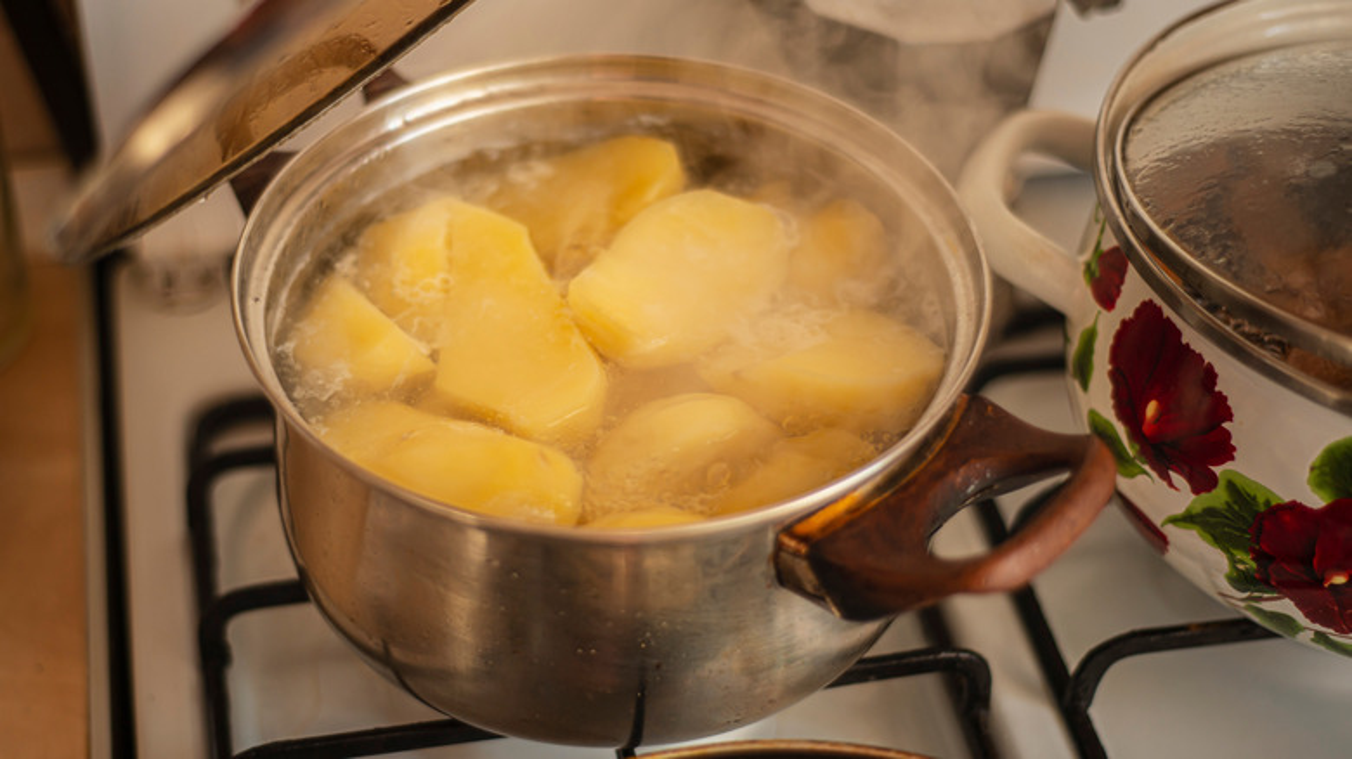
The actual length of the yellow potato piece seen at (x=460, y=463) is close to 7.2 cm.
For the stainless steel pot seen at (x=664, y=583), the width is 21.7 cm.
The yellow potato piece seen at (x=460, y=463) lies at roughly 48.5 cm from the camera.
